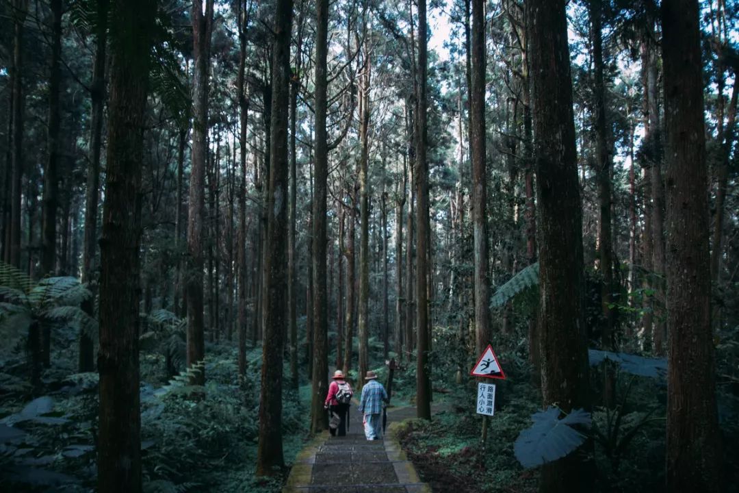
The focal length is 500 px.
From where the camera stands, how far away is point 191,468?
7633 mm

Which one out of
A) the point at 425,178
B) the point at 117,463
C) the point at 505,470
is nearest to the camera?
the point at 117,463

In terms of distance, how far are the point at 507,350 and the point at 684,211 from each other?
9.83 m

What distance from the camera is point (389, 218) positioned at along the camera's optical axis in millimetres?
53844

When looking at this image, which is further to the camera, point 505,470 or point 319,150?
point 319,150

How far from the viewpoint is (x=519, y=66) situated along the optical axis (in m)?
19.9

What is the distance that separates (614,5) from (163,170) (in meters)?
30.2

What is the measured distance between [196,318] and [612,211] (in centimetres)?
1935

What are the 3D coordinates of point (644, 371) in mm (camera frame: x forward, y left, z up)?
(6309, -3460, -1569)

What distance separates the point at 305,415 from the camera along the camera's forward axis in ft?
52.9

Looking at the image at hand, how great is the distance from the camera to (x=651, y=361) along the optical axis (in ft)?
22.2

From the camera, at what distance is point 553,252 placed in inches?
206

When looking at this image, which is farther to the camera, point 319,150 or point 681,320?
point 319,150

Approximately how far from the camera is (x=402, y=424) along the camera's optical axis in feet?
42.2

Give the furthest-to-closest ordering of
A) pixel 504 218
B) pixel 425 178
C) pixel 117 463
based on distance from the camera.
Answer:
pixel 504 218 > pixel 425 178 > pixel 117 463

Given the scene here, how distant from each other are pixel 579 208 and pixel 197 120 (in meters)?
3.87

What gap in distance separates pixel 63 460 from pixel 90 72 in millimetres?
23278

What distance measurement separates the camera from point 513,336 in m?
17.2

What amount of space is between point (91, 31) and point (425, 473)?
24.8ft

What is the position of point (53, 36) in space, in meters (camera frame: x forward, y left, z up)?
(10.52, 6.62, 4.40)

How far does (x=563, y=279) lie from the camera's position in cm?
518

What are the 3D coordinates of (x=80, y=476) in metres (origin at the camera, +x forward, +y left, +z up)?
(5.13, 2.96, -2.35)

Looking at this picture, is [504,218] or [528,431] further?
[504,218]
